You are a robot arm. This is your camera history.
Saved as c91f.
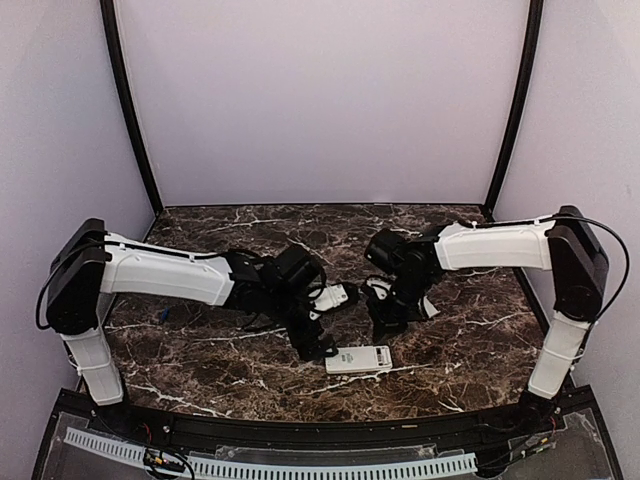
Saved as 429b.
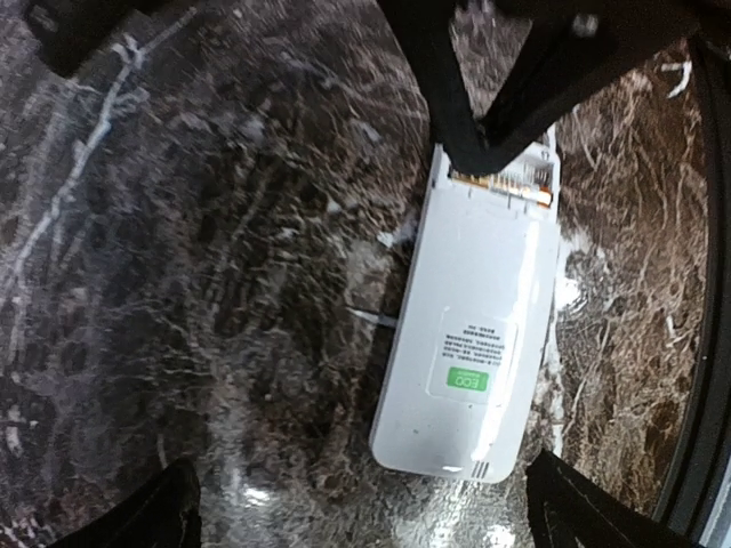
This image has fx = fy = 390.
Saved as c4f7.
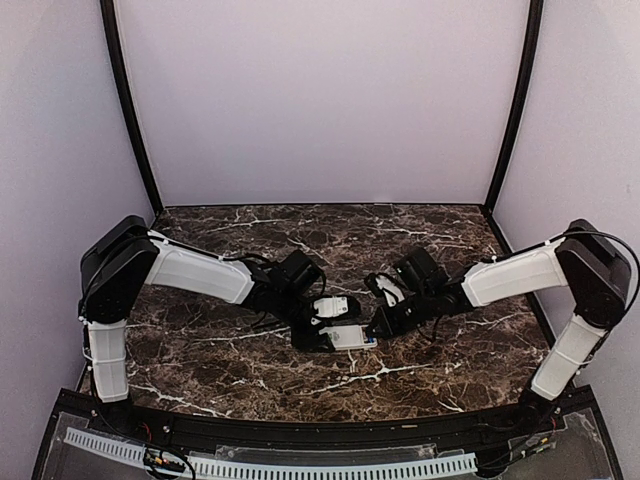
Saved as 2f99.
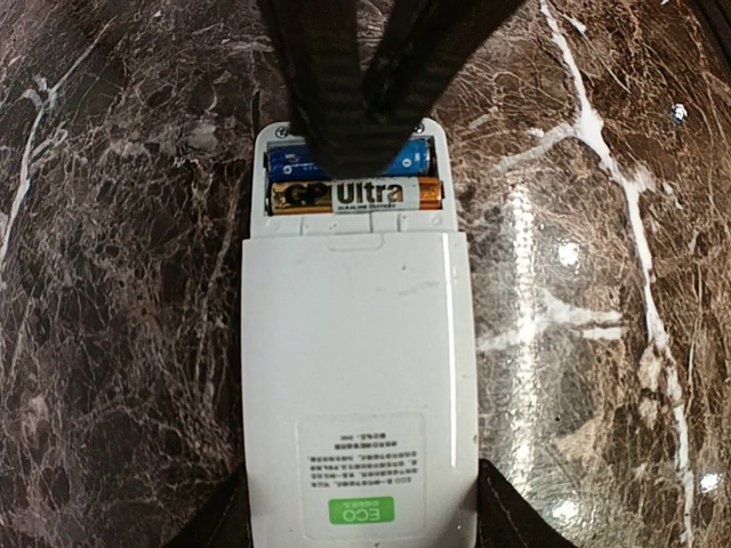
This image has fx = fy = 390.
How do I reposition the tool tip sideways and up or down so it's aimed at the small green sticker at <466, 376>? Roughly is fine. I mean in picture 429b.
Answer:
right 4 cm, up 0 cm
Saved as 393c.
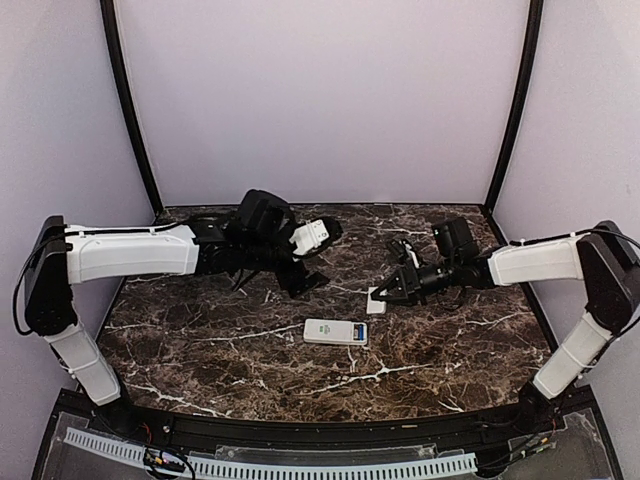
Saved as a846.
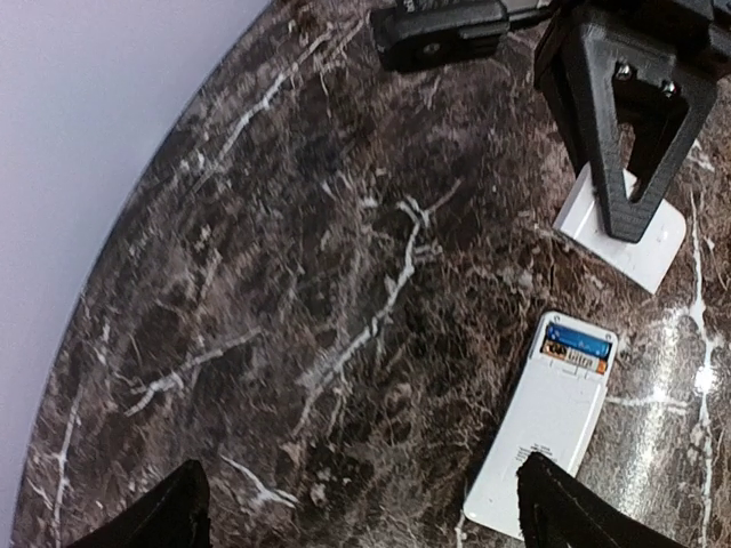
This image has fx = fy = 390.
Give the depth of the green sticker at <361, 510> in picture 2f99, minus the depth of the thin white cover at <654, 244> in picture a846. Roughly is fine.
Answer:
-5 cm
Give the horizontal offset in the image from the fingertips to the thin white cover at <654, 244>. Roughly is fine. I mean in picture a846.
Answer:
right 12 cm
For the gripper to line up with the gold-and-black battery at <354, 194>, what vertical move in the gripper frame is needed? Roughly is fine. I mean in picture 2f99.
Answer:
up 7 cm
